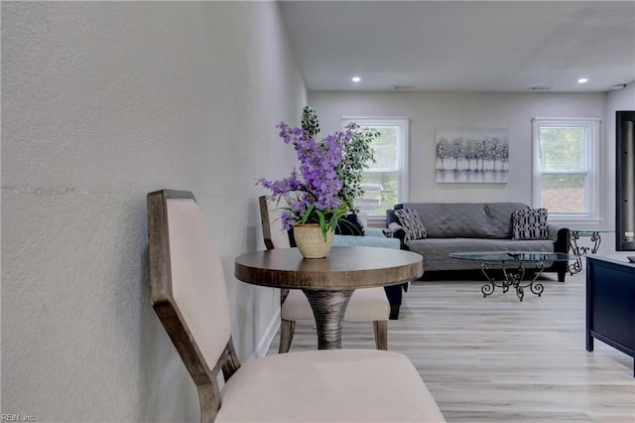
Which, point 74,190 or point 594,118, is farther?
point 594,118

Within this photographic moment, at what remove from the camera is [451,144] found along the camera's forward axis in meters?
6.35

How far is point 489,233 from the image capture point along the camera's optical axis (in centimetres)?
573

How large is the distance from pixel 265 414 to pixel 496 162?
6.32 m

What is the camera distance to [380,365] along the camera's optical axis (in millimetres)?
1062

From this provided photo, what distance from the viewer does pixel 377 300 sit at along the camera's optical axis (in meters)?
1.97

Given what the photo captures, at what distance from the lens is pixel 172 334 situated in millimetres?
765

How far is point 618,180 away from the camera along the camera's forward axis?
6.67 feet

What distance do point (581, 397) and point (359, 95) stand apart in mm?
5259

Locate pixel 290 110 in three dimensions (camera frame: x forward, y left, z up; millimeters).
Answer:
(4203, 285, 1053)

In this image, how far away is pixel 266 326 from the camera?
274 cm

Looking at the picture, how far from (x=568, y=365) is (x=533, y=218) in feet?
11.6

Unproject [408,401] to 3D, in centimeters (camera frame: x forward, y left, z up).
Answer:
(89, -20, -42)

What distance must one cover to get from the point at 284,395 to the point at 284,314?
1.09 metres

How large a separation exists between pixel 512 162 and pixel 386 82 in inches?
94.5

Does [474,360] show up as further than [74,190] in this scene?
Yes

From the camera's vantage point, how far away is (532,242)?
16.8ft

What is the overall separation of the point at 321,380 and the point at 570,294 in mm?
4324

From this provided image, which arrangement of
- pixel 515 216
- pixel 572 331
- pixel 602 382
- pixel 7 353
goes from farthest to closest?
pixel 515 216, pixel 572 331, pixel 602 382, pixel 7 353

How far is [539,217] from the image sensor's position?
216 inches

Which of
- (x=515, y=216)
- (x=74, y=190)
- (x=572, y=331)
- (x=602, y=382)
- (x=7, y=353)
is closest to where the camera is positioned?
(x=7, y=353)

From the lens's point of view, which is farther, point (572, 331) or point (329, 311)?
point (572, 331)

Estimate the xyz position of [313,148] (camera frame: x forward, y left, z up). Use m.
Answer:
(1.48, 0.02, 0.23)
